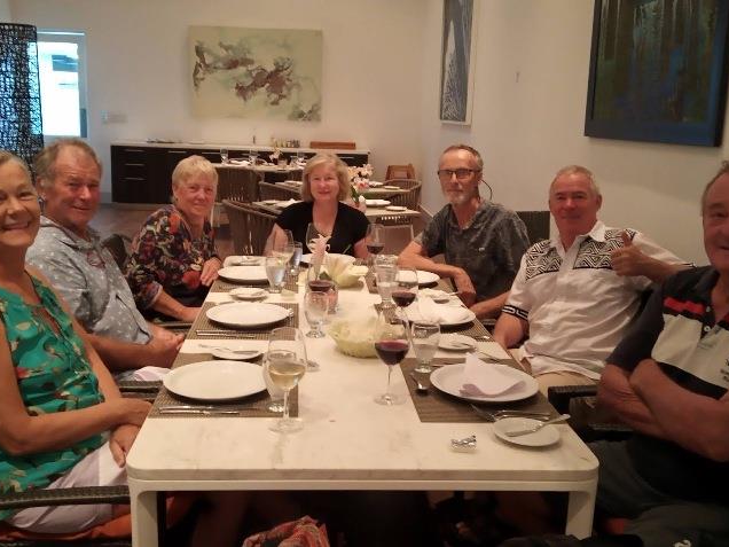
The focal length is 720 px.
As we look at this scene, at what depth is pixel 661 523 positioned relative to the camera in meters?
1.55

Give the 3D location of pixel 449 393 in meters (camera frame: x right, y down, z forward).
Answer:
(0.20, 0.28, 1.66)

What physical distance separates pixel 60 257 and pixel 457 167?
6.07 ft

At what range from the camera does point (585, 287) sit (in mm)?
2565

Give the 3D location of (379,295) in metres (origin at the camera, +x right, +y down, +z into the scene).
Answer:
(0.05, 0.08, 2.56)

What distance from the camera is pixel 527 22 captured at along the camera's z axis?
532 cm

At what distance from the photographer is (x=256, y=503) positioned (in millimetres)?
1952

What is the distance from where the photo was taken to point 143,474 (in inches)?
50.8

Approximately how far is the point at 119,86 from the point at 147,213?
1.98 meters

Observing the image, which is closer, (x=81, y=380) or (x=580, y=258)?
(x=81, y=380)

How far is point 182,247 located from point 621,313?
5.93ft

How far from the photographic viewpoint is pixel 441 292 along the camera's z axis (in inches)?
110

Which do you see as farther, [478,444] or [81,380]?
[81,380]

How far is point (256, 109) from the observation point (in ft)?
35.3

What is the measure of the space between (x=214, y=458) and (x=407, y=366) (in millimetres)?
697

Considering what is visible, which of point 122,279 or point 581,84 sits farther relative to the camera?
point 581,84

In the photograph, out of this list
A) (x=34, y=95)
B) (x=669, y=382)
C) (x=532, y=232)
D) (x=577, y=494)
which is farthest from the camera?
(x=34, y=95)

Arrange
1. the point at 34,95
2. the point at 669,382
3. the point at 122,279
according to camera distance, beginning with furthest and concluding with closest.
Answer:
the point at 34,95, the point at 122,279, the point at 669,382

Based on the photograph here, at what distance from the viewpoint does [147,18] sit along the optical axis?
10417mm

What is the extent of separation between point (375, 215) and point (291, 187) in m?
1.49

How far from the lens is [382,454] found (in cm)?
137

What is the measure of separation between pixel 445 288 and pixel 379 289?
2.25ft

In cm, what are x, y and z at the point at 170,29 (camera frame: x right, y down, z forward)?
(-283, -355, 1048)
